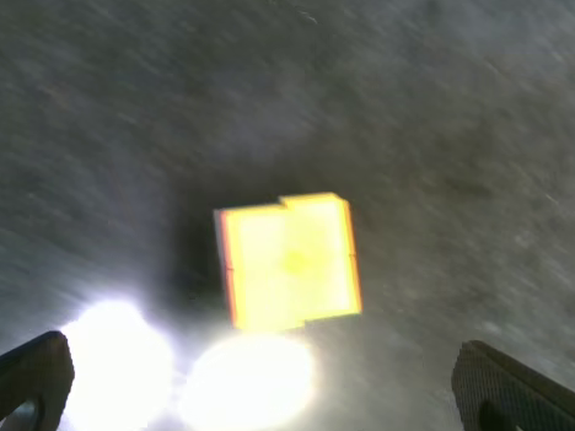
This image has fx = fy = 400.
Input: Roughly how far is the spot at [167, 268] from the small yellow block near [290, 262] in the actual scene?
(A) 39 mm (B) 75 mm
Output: (B)
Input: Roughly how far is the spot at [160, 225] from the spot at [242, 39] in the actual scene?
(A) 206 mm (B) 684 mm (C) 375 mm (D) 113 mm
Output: (D)
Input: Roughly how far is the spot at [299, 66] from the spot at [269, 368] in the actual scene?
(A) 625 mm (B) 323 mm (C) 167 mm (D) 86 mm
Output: (C)
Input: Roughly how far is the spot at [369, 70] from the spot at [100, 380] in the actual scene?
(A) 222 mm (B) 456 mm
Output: (A)
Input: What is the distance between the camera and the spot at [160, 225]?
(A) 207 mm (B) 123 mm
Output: (A)
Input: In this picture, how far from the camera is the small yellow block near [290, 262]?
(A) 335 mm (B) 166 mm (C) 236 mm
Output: (B)
